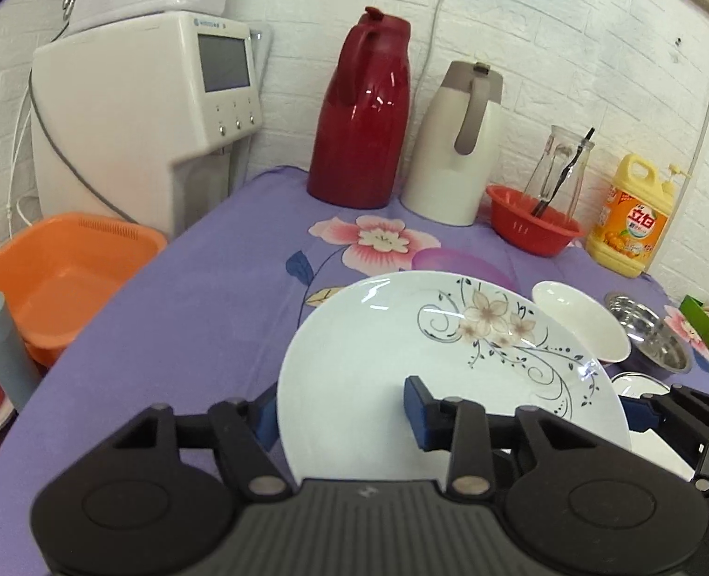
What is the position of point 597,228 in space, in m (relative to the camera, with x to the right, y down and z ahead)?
(0.477, -0.123, 0.559)

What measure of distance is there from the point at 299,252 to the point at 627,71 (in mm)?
727

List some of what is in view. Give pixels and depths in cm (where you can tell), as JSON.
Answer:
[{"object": "red thermos", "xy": [360, 131], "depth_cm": 45.9}, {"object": "red basket", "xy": [533, 224], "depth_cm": 46.6}, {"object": "orange basin", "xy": [57, 270]}, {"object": "yellow detergent bottle", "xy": [635, 219], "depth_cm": 49.0}, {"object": "white jug", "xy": [458, 145], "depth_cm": 42.8}, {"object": "water dispenser", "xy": [141, 112]}]

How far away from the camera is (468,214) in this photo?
1.706 ft

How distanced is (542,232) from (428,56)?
1.209ft

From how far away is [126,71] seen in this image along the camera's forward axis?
35.1cm

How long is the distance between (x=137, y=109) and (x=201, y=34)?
0.14 m

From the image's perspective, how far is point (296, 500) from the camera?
5.5 centimetres

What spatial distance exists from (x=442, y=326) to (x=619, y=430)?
11.6cm

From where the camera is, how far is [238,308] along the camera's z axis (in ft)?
0.89

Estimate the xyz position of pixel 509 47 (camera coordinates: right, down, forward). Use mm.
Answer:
(274, -442, 473)

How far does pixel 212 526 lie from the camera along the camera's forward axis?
0.04 m

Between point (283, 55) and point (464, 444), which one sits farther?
point (283, 55)

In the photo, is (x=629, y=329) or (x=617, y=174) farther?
(x=617, y=174)

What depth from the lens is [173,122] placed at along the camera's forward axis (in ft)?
1.31

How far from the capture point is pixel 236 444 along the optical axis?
0.08 metres

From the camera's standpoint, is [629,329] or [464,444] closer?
[464,444]

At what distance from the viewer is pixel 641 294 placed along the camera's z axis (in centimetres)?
49.7
